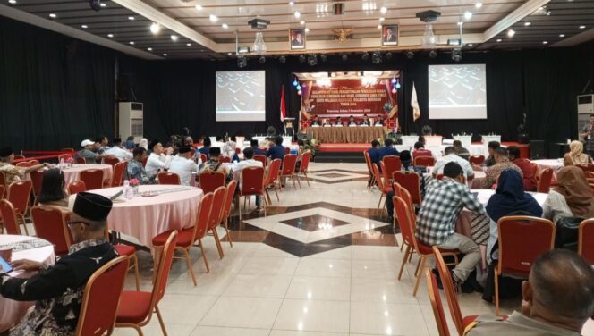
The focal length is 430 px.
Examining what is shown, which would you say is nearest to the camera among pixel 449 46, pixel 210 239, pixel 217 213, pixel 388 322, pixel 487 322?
pixel 487 322

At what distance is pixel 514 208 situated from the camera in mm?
3498

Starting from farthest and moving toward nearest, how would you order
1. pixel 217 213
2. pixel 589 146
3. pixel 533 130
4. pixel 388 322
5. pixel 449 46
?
pixel 533 130
pixel 449 46
pixel 589 146
pixel 217 213
pixel 388 322

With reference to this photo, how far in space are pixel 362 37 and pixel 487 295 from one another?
13.7m

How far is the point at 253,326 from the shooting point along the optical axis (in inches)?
129

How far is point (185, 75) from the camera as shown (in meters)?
18.8

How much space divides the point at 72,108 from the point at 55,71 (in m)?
1.25

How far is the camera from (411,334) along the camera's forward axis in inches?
123

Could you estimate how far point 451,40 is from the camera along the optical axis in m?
12.9

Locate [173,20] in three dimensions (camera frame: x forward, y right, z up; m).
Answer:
(12.63, -3.61, 4.34)

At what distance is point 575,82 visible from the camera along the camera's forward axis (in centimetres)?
1608

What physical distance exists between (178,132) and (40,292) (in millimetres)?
17774

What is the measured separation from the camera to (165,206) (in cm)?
421

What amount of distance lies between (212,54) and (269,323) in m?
15.0

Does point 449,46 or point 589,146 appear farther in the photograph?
point 449,46

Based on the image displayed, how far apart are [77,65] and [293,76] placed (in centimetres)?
844

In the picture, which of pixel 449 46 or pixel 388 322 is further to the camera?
pixel 449 46

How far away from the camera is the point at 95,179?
679 centimetres

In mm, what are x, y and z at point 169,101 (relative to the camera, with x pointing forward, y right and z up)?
(18828, -5570, 2912)

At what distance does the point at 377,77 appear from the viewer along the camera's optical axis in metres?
19.8

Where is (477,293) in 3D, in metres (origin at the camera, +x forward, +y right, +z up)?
(3.88, 1.62, -1.13)

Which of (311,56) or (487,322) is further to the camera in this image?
(311,56)

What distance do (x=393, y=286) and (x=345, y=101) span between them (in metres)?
16.9
